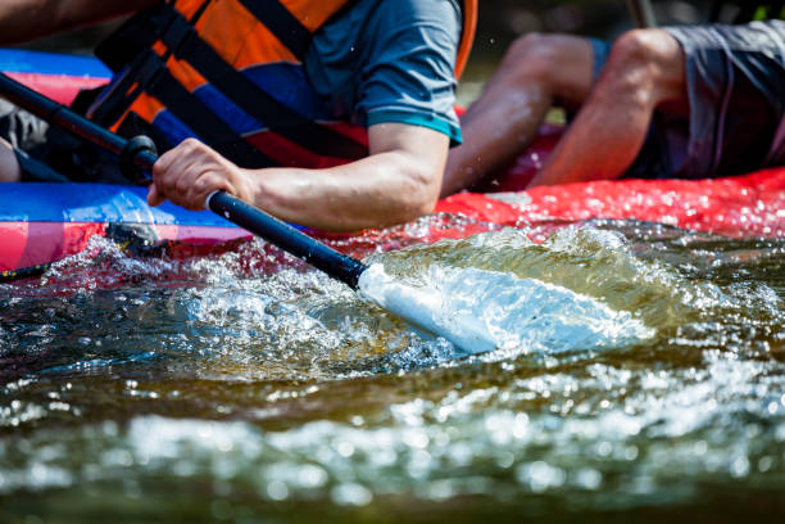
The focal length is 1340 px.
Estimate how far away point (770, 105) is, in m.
2.074
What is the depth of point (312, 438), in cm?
115.4
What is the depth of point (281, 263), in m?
1.623
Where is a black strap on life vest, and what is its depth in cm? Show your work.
Pixel: (254, 95)
Edge pixels: (164, 34), (359, 157)
Apparent span = sqrt((359 - 164)^2 + (157 - 34)^2) = 231 px
Real span: about 31.0 cm
Depth = focal length * real span / apparent span = 1340 * 31.0 / 231 = 179.8 cm
